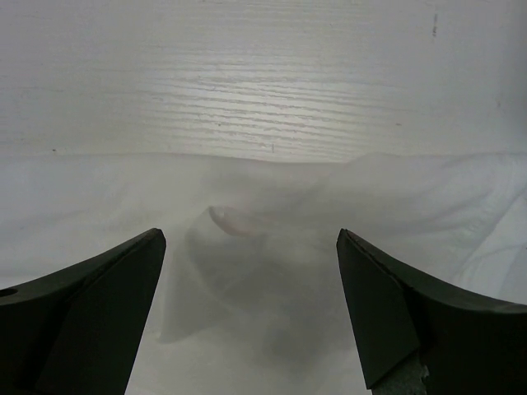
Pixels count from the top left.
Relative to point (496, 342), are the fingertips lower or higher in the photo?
The fingertips are higher in the photo.

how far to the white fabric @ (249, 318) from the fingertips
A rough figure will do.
The white fabric is located 10 centimetres from the end effector's fingertips.

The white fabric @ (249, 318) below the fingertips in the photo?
Yes.

